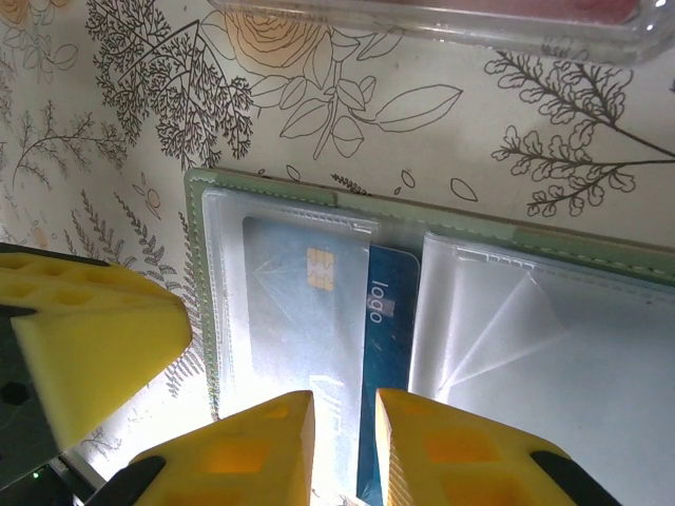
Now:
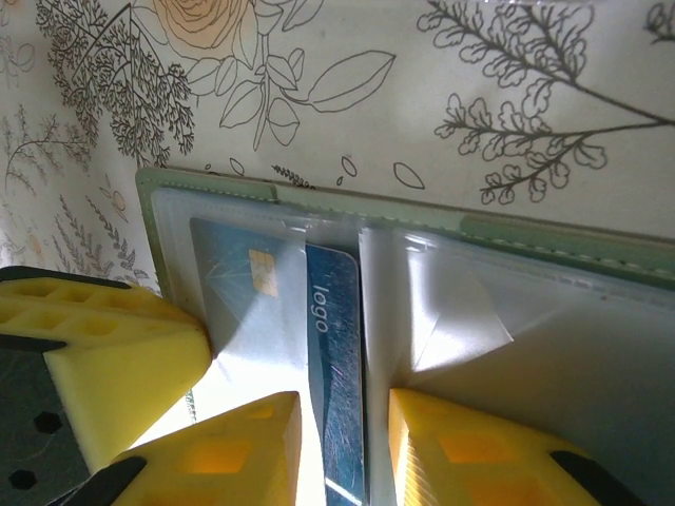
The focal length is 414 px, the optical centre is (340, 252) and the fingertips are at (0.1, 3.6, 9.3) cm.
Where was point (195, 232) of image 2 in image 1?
[248, 230]
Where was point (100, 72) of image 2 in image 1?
[153, 77]
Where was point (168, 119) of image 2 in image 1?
[223, 126]
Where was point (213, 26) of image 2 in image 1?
[286, 49]
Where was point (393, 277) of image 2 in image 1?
[445, 277]
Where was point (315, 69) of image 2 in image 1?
[385, 94]
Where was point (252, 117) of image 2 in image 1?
[316, 130]
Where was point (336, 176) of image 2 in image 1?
[395, 186]
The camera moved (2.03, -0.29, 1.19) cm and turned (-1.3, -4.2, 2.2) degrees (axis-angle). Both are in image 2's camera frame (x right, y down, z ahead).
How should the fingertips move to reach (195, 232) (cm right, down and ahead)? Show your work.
Same point in image 1: (248, 230)
Lens distortion: small
Corrected for the turn = (248, 230) rotated by (1.3, 4.2, -2.2) degrees = (278, 224)
Parallax in x = 278 - 195 = 83 px
Pixels from centre = 278 - 340 = -62 px
Depth = (focal length * move right - pixels from centre * move ahead) / parallax = (414 * 2.03 - (-62) * 1.19) / 83 = (840.42 - (-73.78)) / 83 = 914.2 / 83 = 11.0 cm
Right of the camera = (x - centre x) * depth / focal length = (195 - 340) * 11.0 / 414 = -3.9 cm
Down from the camera = (y - centre y) * depth / focal length = (232 - 252) * 11.0 / 414 = -0.5 cm
Offset = (right, down, depth) - fingertips = (-3.9, -0.5, 11.0) - (0.1, 3.6, 9.3) = (-4.0, -4.1, 1.7) cm
Between the fingers? no
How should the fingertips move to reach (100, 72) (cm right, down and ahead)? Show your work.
Same point in image 1: (153, 77)
Lens distortion: small
Corrected for the turn = (153, 77) rotated by (1.3, 4.2, -2.2) degrees = (180, 78)
Parallax in x = 180 - 100 = 80 px
Pixels from centre = 180 - 340 = -160 px
Depth = (focal length * move right - pixels from centre * move ahead) / parallax = (414 * 2.03 - (-160) * 1.19) / 80 = (840.42 - (-190.4)) / 80 = 1030.82 / 80 = 12.9 cm
Right of the camera ~ -7.6 cm
Down from the camera ~ -5.7 cm
Offset = (right, down, depth) - fingertips = (-7.6, -5.7, 12.9) - (0.1, 3.6, 9.3) = (-7.7, -9.3, 3.6) cm
Between the fingers? no
